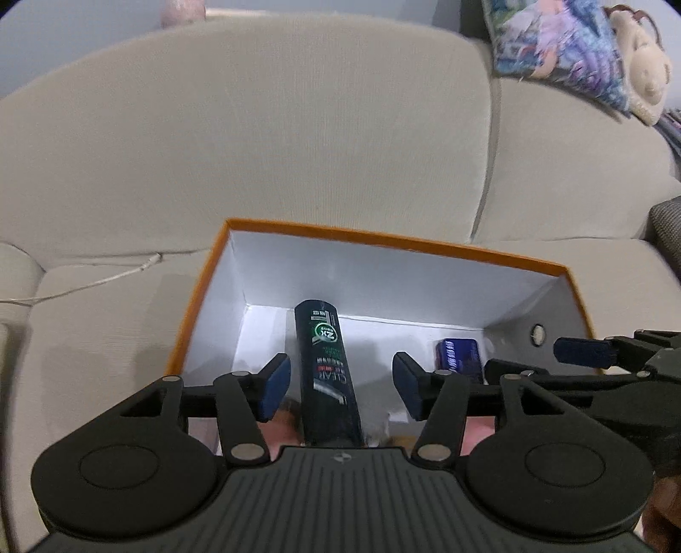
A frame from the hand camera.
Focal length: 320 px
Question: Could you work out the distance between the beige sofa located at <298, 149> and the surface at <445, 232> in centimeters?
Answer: 24.5 centimeters.

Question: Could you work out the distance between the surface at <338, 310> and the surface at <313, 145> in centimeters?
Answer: 19.7 centimeters.

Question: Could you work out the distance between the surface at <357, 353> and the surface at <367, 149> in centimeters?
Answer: 24.2 centimeters.

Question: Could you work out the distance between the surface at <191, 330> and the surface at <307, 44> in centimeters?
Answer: 33.3 centimeters.

